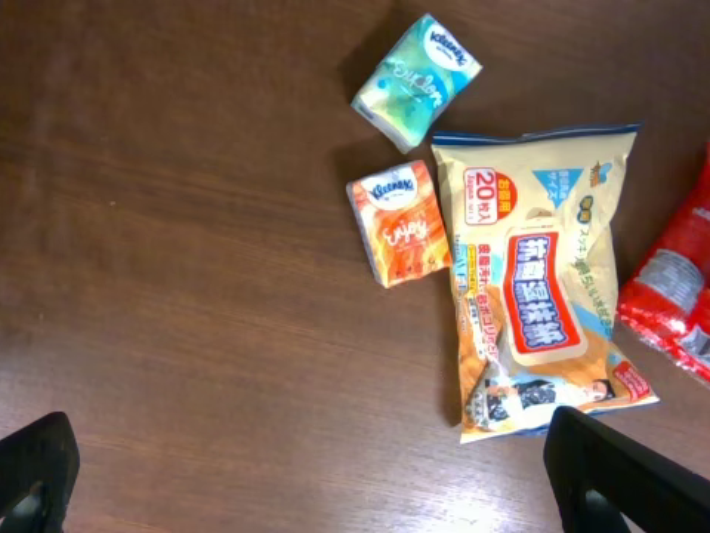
Is the spot at pixel x=434, y=308 set back farther from the camera than the spot at pixel x=25, y=470? Answer: yes
Which one is more distant from the lens: the spot at pixel x=679, y=205 or the spot at pixel x=122, y=385? Answer: the spot at pixel x=679, y=205
Looking at this photo, what's the depth of the spot at pixel x=206, y=243? Answer: about 32.5 centimetres
Depth reading at the spot at pixel x=79, y=114? Answer: about 30.2 centimetres
Not the pixel distance, the real one: how far is the spot at pixel x=434, y=308 from the spot at pixel x=679, y=205? Answer: about 21.0 centimetres
What's the camera depth reading for the spot at pixel x=284, y=114? Answer: about 32.8 centimetres
